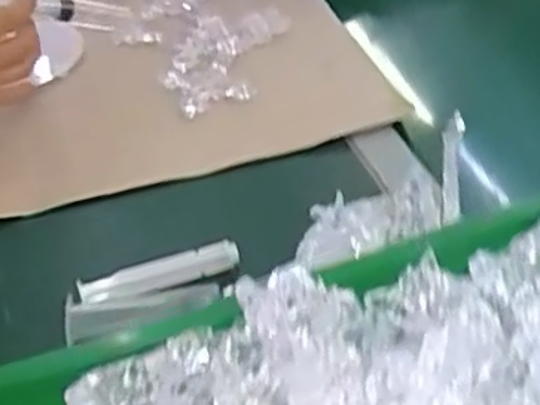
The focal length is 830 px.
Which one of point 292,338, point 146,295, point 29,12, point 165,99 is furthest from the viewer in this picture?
point 165,99

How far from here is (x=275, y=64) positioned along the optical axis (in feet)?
2.507

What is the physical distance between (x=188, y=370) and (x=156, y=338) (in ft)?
0.087

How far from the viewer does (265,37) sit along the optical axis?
776 millimetres

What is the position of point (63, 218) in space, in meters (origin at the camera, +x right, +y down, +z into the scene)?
(-0.151, 0.011, 0.633)

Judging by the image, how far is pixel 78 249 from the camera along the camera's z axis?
0.654 metres

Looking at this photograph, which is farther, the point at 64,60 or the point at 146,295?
the point at 64,60

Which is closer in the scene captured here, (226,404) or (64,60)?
(226,404)

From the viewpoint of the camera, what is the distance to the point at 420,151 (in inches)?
27.96

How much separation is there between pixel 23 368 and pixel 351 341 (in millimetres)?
154

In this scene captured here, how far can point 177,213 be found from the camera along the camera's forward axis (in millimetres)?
664

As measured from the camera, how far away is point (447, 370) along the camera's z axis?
382 millimetres

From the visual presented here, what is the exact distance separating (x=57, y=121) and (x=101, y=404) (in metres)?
0.396

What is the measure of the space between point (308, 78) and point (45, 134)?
231 millimetres

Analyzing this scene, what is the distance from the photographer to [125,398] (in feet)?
1.302

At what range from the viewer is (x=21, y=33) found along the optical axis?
66.6 cm

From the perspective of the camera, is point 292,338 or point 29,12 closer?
point 292,338

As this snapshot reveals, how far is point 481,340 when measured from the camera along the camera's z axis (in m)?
0.391

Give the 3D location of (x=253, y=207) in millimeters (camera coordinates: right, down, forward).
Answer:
(-13, 4, 686)

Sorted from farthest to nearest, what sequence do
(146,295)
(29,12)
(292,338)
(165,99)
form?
(165,99) > (29,12) > (146,295) > (292,338)

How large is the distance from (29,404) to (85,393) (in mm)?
30

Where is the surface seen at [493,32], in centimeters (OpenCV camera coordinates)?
(29.4, -22.5, 106.2)

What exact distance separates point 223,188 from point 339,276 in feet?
0.787
